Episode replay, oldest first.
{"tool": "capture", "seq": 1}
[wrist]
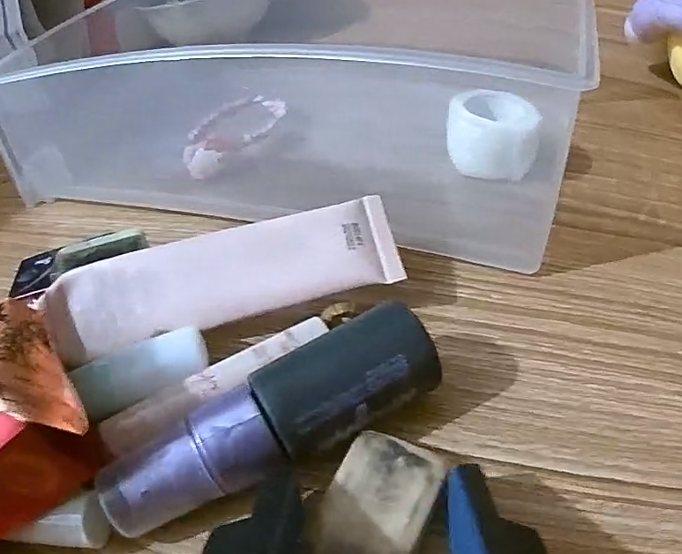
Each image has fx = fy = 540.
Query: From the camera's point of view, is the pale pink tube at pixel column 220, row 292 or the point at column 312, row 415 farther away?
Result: The pale pink tube at pixel column 220, row 292.
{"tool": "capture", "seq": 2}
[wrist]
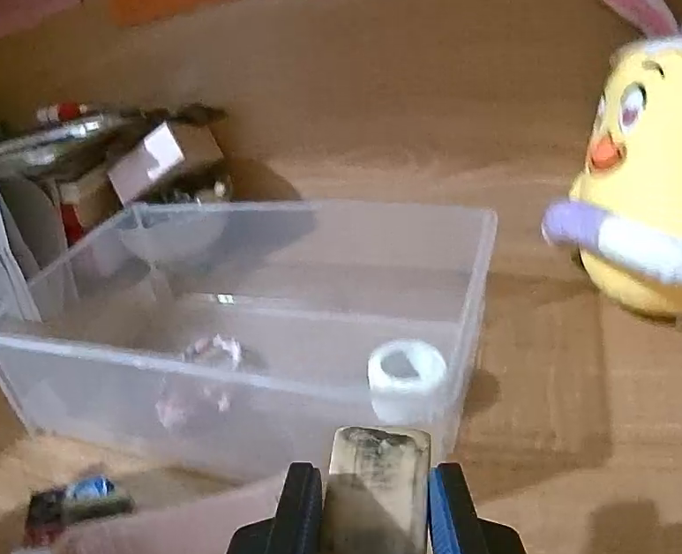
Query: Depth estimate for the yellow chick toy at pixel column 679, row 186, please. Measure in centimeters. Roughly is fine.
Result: 24 cm.
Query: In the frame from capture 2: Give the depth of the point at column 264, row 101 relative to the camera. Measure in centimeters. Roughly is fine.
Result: 45 cm.
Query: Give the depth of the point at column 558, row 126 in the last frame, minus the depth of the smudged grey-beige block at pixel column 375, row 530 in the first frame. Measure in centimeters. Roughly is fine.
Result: 29 cm.
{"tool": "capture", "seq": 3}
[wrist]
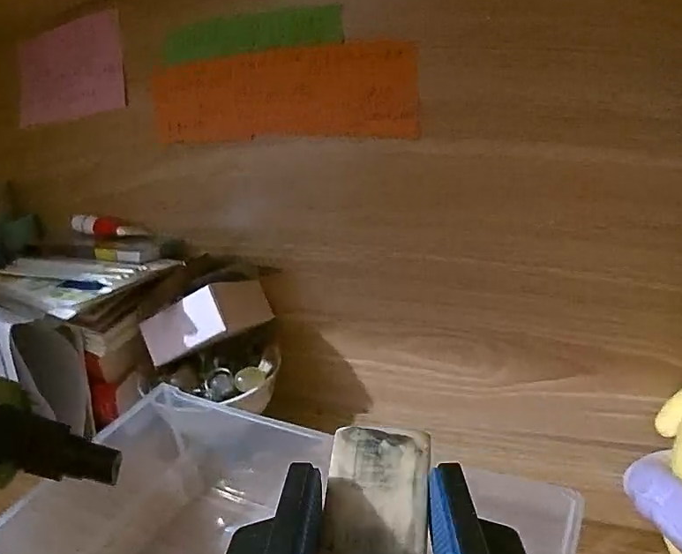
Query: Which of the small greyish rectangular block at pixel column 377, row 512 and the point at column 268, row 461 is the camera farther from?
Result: The point at column 268, row 461.
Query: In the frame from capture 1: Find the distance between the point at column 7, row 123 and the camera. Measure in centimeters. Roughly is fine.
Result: 22 cm.
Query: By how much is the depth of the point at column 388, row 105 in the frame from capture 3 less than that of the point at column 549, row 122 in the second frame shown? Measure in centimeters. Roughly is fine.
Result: 5 cm.
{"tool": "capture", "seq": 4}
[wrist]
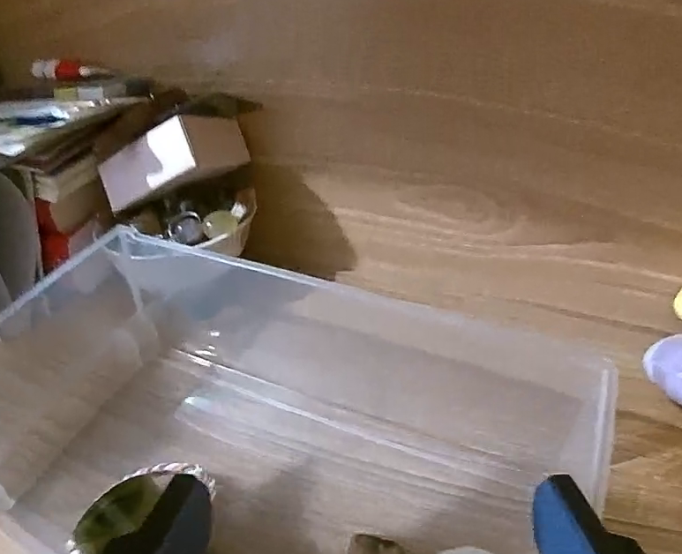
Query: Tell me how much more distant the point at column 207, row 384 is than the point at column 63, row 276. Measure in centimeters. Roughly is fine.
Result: 4 cm.
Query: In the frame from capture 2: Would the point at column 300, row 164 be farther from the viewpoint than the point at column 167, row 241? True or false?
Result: True.
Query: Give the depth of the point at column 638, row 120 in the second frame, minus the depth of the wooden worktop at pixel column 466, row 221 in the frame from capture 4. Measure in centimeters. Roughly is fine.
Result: -8 cm.
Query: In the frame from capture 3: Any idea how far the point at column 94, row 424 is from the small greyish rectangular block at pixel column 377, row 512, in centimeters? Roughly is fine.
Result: 35 cm.
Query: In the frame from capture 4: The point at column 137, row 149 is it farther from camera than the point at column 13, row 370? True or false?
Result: True.
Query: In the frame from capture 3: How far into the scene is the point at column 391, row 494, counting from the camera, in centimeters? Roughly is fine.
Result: 11 cm.
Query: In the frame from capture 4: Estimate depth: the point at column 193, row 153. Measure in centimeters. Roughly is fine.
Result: 31 cm.
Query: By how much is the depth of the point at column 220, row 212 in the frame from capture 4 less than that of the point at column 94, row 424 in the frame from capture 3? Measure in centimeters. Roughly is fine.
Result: 5 cm.
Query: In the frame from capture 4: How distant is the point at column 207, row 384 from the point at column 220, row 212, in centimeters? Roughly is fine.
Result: 11 cm.
